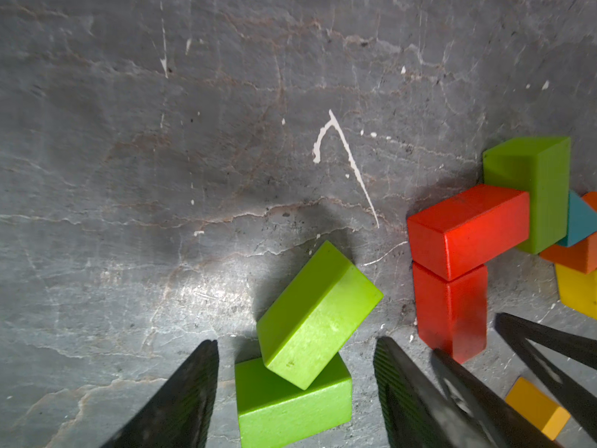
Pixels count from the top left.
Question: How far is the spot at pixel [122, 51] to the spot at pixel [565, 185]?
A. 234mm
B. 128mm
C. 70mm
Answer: A. 234mm

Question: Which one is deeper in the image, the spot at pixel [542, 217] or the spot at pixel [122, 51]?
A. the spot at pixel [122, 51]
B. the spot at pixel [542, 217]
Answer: B. the spot at pixel [542, 217]

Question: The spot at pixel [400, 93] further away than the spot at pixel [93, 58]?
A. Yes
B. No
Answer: A. Yes

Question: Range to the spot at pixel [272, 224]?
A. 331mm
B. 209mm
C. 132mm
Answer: C. 132mm

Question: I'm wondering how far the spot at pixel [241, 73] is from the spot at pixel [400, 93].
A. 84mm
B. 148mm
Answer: A. 84mm

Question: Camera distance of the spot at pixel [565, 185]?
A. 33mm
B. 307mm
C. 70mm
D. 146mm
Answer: D. 146mm

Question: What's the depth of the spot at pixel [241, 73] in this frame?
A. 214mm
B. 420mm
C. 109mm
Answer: C. 109mm

